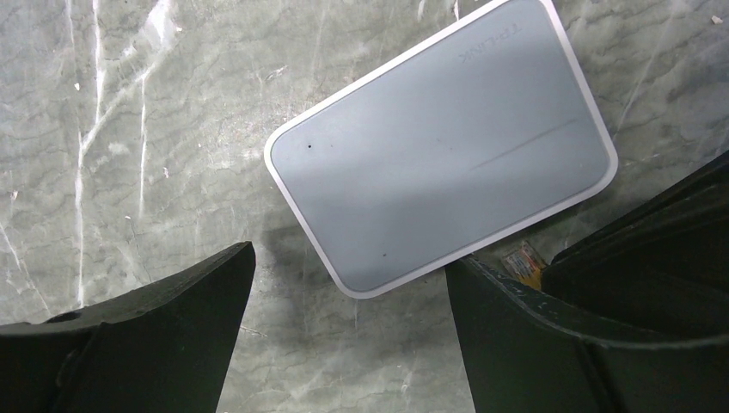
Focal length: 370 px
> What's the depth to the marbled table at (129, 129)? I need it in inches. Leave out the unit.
6.1
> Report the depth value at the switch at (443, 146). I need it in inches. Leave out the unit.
4.7
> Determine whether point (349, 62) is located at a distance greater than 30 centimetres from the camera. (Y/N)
N.
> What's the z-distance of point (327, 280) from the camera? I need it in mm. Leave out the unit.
162
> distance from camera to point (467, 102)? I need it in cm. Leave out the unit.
11.7
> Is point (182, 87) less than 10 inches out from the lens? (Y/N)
Y.
